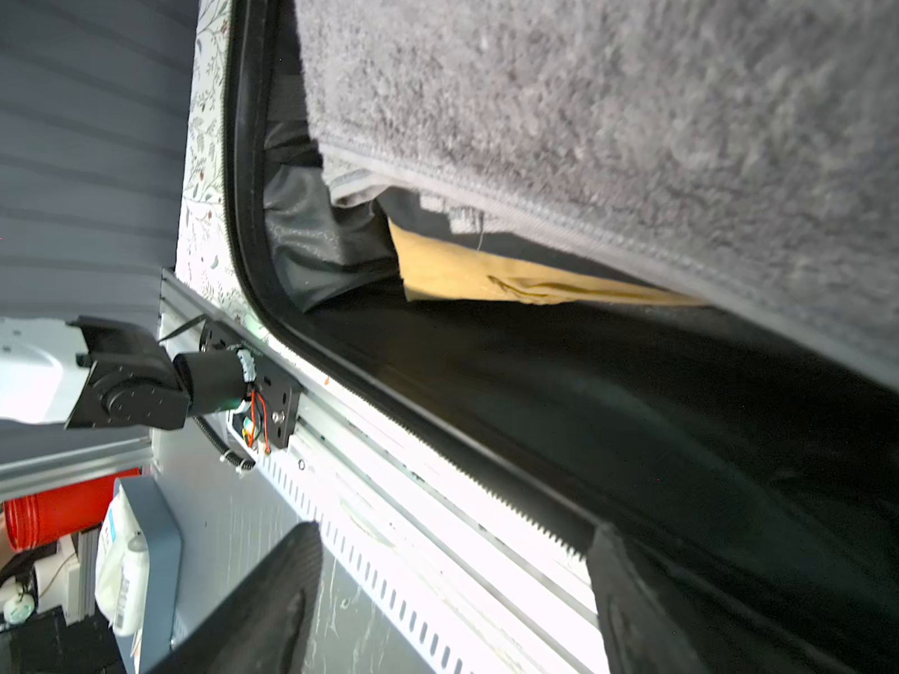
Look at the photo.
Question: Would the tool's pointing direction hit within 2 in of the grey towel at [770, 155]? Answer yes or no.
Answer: No

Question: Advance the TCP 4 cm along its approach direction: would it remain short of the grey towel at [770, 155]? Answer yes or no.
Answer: No

